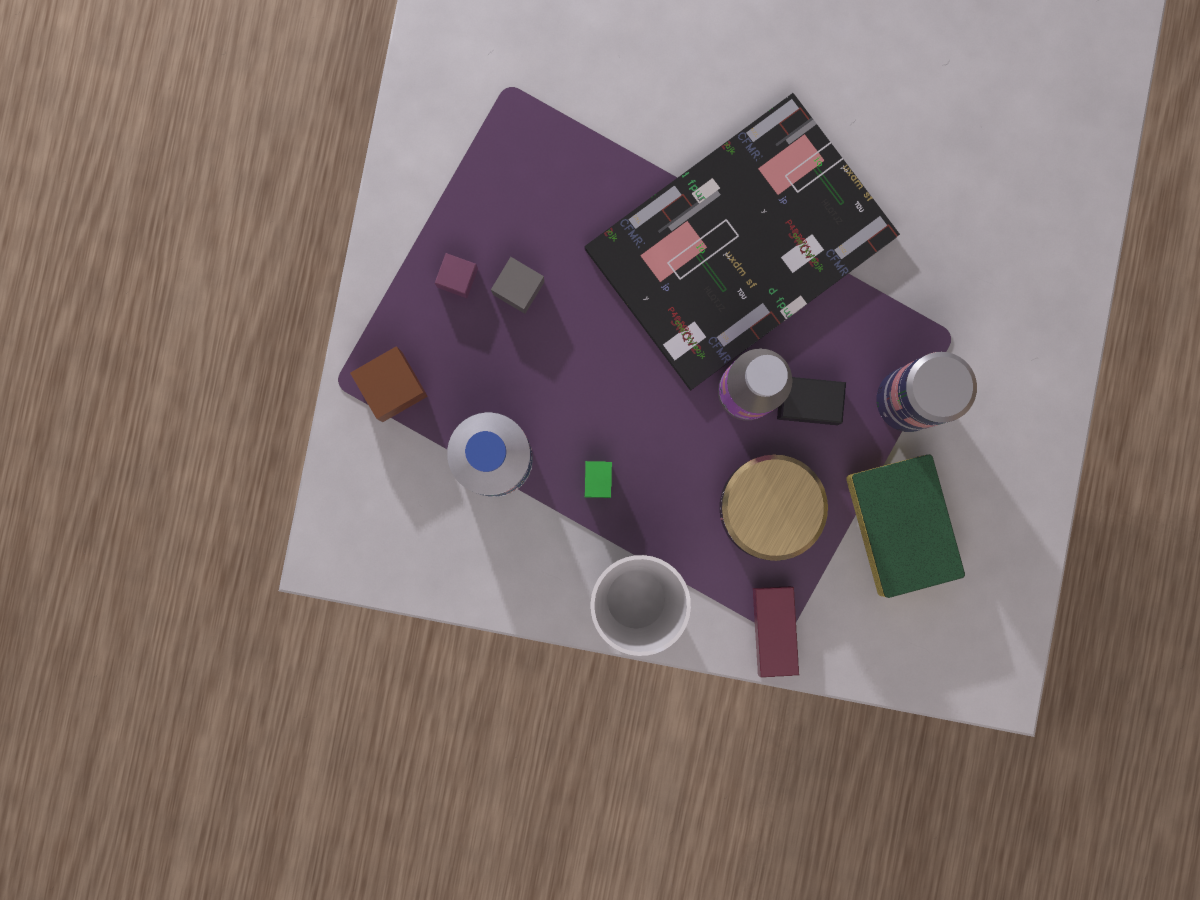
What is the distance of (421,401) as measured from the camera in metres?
1.368

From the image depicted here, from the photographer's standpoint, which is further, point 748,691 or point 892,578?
point 748,691

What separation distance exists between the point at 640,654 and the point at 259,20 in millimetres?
1138

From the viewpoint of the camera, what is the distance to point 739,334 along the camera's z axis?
136.0cm

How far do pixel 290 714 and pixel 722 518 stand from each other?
860mm

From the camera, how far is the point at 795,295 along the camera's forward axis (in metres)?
1.362

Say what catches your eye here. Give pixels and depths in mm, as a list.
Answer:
- can (773, 507): 1333 mm
- cup (640, 605): 1361 mm

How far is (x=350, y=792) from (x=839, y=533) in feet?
2.889

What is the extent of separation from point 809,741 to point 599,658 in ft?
0.896

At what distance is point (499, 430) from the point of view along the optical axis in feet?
4.125

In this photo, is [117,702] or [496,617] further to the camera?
[117,702]

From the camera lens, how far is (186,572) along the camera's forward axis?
2018 mm

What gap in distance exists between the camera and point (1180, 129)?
81.01 inches

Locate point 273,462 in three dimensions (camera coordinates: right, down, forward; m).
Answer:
(-0.396, 0.015, 2.025)

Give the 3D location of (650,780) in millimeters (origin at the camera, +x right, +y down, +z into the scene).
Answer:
(61, 399, 2013)

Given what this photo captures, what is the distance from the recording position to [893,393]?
4.244 ft

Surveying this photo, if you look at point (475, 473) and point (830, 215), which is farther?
point (830, 215)

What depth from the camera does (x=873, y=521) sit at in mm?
1333
